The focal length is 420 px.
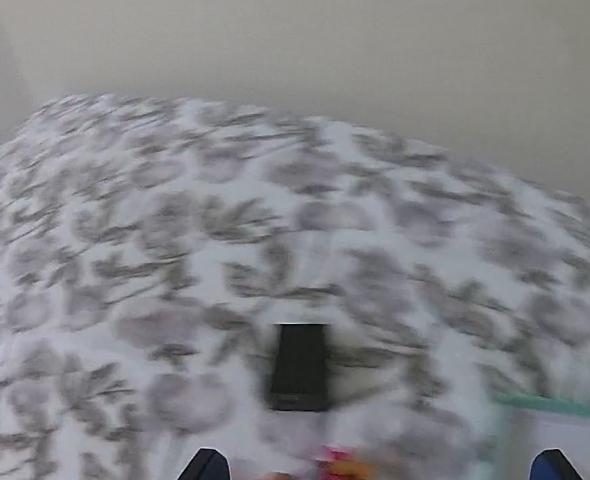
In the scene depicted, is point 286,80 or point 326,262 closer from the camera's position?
point 326,262

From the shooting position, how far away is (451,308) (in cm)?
28.9

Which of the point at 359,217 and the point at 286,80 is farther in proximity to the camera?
the point at 286,80

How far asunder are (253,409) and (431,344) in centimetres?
13.2

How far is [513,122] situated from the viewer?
37.7 centimetres

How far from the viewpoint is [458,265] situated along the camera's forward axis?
314 millimetres

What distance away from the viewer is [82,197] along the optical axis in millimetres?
444

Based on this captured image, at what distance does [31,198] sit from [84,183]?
9.0 cm

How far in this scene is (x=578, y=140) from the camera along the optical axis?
34.6 cm

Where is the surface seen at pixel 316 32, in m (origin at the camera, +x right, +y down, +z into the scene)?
(0.013, -0.234, 0.425)

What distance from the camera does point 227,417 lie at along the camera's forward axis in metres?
0.26

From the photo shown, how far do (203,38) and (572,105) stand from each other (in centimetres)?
43.6

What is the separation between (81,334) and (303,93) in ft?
1.16

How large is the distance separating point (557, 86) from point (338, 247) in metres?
0.26

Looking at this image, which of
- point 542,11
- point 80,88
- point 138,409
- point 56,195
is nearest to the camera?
point 138,409

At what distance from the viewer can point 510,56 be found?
337 mm

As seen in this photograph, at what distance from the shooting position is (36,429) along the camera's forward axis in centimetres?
26.6

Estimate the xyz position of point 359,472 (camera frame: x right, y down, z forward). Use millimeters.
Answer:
(34, 131, 207)

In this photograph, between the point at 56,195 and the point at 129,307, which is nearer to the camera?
the point at 129,307

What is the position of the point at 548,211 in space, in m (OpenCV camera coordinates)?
(0.237, -0.039, 0.346)

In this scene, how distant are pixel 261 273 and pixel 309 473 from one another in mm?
160

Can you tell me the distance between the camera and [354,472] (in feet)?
0.68

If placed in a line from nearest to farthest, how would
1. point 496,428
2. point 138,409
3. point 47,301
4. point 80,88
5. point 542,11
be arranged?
point 496,428
point 138,409
point 542,11
point 47,301
point 80,88
